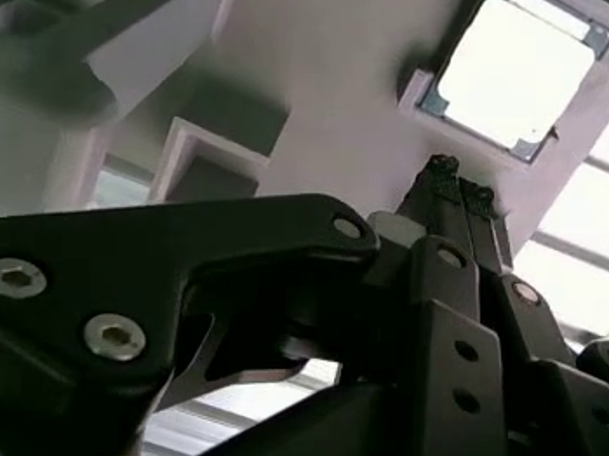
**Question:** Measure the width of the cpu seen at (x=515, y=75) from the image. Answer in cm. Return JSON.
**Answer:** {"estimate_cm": 4.4}

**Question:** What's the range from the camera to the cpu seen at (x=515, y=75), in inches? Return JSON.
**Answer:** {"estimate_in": 9.2}

